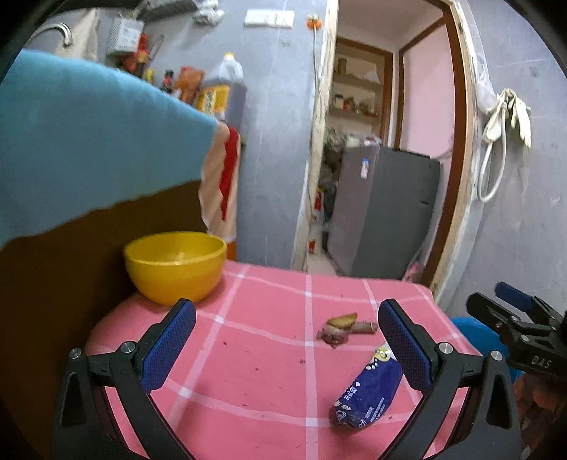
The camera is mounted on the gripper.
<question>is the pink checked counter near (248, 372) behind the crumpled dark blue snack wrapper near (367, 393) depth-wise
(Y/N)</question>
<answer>Y</answer>
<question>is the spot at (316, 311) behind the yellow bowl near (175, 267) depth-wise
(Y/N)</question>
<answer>Y</answer>
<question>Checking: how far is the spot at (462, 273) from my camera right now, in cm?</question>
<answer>About 80.1 cm</answer>
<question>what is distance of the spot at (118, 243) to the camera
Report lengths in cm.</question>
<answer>About 19.0 cm</answer>
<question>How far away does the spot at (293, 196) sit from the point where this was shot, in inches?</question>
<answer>About 27.7 in</answer>
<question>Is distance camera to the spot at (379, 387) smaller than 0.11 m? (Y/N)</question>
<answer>N</answer>
